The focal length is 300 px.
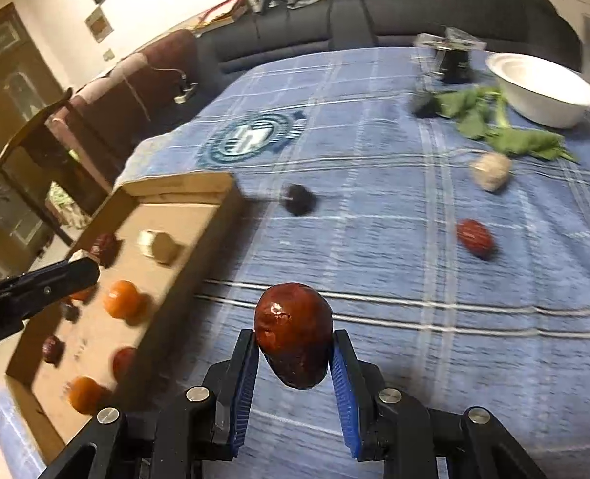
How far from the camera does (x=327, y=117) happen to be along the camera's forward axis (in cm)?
35.3

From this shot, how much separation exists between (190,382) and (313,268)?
11.9 centimetres

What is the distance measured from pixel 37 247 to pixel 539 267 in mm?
3455

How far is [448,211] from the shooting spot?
0.207 meters

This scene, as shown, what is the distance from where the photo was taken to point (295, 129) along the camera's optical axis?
0.355 m

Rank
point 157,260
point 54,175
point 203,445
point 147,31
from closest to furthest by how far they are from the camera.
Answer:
1. point 203,445
2. point 157,260
3. point 54,175
4. point 147,31

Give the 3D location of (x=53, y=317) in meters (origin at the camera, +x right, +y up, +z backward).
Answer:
(-0.282, -0.086, -0.259)

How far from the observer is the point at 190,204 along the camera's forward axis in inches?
12.36

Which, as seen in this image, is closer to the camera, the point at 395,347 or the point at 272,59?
the point at 395,347

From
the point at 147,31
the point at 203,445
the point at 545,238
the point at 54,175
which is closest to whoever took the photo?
the point at 203,445

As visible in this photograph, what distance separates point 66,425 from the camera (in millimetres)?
171

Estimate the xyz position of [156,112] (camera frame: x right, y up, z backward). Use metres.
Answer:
(-0.730, 0.690, -1.384)

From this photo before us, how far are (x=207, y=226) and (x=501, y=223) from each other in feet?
0.737

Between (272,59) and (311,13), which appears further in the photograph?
(272,59)

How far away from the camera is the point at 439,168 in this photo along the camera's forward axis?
239 millimetres

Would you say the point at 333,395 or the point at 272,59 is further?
the point at 272,59

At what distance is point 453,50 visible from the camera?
300 millimetres

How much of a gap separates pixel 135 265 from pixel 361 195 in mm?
228

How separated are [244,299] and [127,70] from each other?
5.126 ft

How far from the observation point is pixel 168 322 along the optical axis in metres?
0.199

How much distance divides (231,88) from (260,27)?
35.01 inches

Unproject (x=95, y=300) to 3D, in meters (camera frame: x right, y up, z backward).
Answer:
(-0.209, -0.060, -0.261)

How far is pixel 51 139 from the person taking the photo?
0.758m
